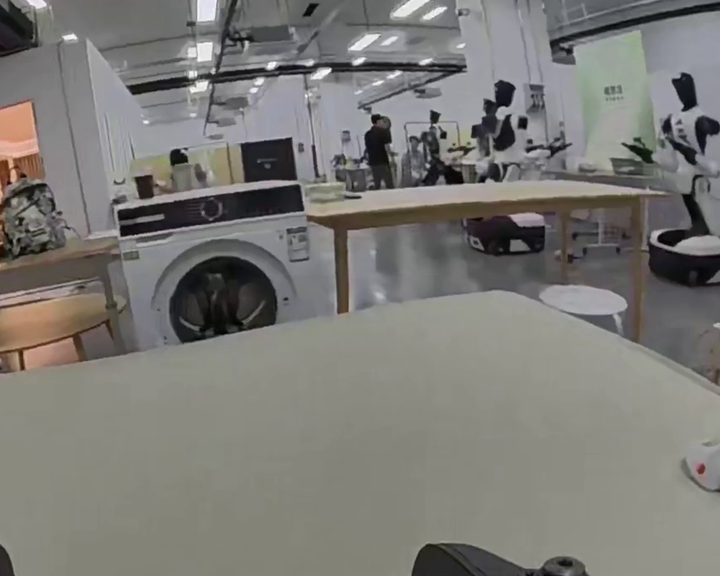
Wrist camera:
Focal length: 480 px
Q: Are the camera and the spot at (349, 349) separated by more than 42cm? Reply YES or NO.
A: YES
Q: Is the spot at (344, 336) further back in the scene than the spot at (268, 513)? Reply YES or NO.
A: YES
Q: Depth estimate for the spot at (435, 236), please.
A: 577.4cm
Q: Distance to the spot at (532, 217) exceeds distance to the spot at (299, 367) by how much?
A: 354.1cm
